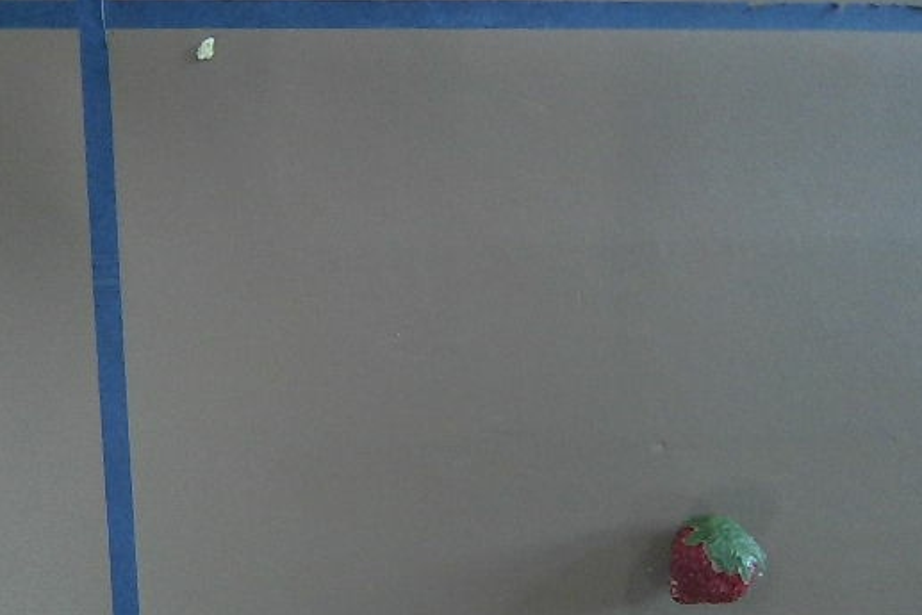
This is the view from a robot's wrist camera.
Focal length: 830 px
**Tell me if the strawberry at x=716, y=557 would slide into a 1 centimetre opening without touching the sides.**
no

